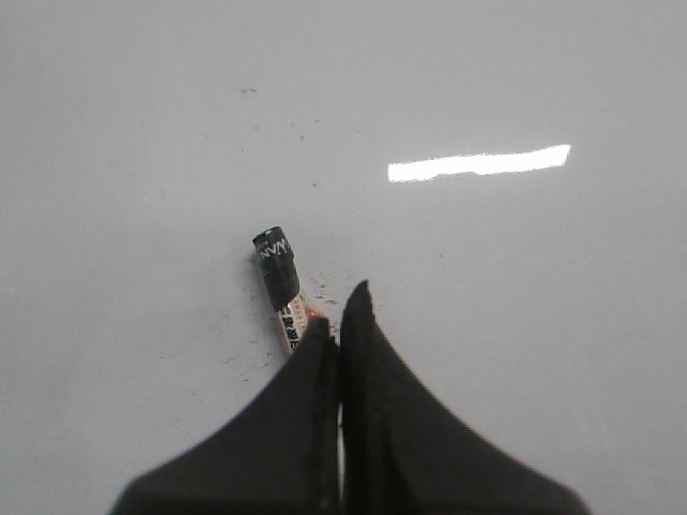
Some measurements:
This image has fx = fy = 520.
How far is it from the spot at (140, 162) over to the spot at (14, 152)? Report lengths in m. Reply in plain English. The spot at (140, 162) and the spot at (14, 152) sit about 0.08 meters from each other.
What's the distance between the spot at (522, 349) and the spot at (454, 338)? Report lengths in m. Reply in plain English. The distance from the spot at (522, 349) to the spot at (454, 338) is 0.04 meters.
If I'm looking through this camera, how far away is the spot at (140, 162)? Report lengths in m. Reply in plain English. The distance between the lens and the spot at (140, 162) is 0.33 meters.
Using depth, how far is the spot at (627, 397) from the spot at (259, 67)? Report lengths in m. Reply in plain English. The 3D distance between the spot at (627, 397) and the spot at (259, 67) comes to 0.31 meters.
